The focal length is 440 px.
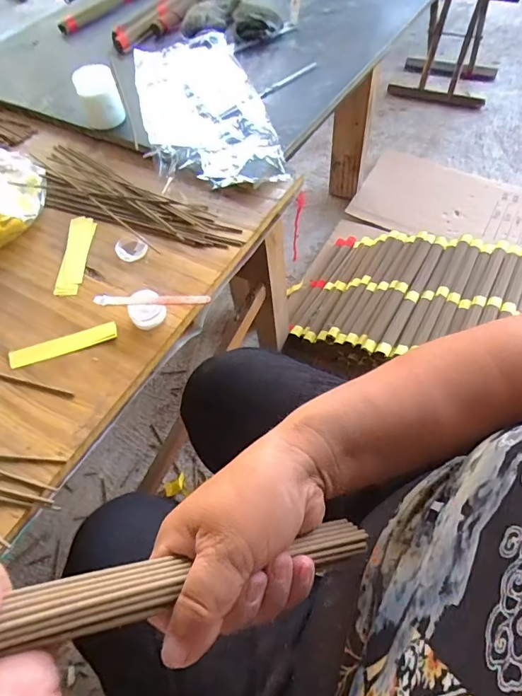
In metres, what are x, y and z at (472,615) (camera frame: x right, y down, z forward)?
(0.082, 0.104, 0.169)

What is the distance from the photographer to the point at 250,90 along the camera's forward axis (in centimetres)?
65.7

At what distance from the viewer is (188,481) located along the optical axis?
31.38 inches

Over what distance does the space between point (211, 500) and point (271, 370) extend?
26.5cm

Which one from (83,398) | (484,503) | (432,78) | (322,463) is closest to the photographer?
(484,503)

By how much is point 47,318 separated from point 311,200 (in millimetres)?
887

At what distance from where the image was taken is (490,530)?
187mm

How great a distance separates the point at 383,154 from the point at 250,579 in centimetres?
128.1

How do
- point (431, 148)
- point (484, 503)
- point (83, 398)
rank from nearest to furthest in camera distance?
point (484, 503) → point (83, 398) → point (431, 148)

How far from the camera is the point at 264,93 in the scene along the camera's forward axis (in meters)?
0.677

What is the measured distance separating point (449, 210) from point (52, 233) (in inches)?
37.38

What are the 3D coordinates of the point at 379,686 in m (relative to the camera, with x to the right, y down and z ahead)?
(0.051, 0.145, 0.186)

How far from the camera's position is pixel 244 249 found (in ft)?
1.718

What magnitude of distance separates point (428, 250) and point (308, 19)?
487 millimetres

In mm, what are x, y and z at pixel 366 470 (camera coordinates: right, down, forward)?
(61, 72, 254)

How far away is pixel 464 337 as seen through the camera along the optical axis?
0.285m

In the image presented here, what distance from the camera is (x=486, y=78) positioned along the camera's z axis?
1.504m

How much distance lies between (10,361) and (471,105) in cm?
154.1

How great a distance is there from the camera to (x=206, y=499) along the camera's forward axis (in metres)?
0.218

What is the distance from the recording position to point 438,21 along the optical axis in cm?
139.5

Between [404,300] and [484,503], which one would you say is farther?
[404,300]

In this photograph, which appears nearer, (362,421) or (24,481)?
(362,421)

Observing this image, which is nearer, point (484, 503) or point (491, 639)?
point (491, 639)
